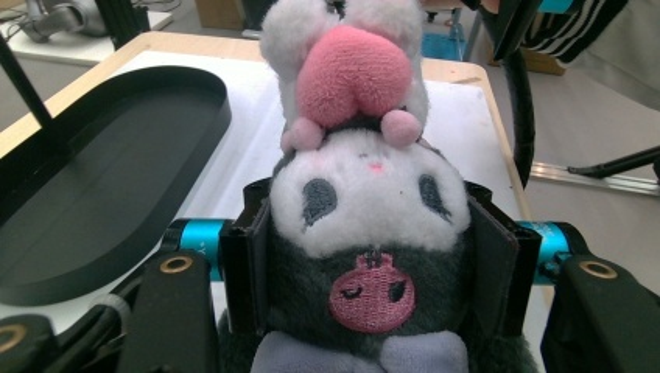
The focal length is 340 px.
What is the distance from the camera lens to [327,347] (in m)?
0.067

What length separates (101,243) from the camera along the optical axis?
27.1 centimetres

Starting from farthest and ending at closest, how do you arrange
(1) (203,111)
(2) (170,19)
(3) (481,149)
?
(2) (170,19) → (1) (203,111) → (3) (481,149)

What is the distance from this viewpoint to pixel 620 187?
1216 millimetres

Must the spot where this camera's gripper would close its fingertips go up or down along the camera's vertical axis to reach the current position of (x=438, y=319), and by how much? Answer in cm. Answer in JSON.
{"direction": "down", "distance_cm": 1.9}

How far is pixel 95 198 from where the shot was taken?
304 millimetres

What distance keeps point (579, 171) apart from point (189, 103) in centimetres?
140.7

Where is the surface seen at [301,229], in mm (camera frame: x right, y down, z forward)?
(-6, 8, 66)

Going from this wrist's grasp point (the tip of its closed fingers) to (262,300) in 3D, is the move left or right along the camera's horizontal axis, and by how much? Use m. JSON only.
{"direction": "left", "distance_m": 0.024}

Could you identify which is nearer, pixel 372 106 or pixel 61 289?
pixel 372 106

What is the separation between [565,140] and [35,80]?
254.4 centimetres

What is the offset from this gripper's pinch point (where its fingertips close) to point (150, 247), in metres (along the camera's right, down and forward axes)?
(-0.152, 0.041, 0.153)

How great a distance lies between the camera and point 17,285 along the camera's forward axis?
217 millimetres

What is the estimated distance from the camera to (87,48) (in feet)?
6.010

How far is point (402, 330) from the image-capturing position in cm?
6.5

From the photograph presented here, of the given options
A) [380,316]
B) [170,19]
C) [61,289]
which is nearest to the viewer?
[380,316]

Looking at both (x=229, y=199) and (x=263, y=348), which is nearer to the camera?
(x=263, y=348)

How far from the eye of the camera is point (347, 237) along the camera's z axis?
6.4 cm

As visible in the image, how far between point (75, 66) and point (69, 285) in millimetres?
2060

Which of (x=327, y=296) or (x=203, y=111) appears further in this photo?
(x=203, y=111)

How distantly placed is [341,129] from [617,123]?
2064 millimetres

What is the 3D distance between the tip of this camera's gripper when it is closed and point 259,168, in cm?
24.0

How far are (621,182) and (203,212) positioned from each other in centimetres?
151.1

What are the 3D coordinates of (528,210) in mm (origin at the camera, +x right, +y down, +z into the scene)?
(186, 23, 316)

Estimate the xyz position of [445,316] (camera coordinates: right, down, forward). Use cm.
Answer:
(2.4, 2.7, 6.9)

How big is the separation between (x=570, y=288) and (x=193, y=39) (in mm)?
623

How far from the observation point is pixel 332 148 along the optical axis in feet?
0.238
